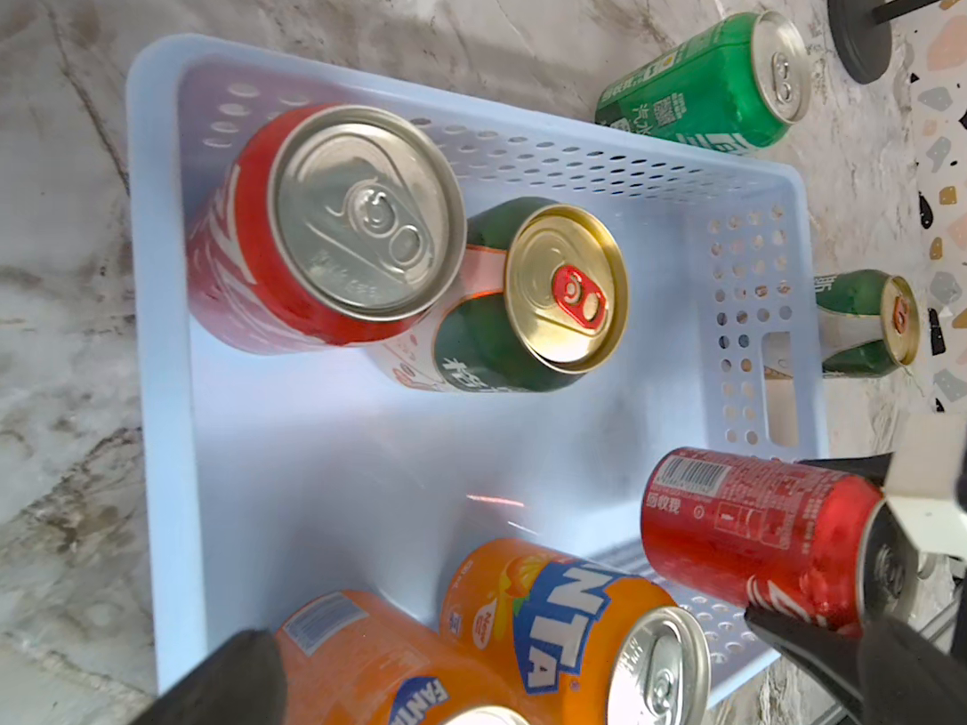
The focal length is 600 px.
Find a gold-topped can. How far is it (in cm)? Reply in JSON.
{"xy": [523, 325], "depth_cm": 19.0}
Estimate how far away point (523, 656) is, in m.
0.227
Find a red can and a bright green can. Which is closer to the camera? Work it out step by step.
Red can: at (778, 535), depth ≈ 24.1 cm
Bright green can: at (719, 95), depth ≈ 29.8 cm
Depths: 24.1 < 29.8
Answer: red can
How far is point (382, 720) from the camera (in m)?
0.166
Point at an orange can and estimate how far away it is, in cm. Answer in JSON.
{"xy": [589, 640], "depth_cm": 21.0}
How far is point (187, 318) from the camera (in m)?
0.159
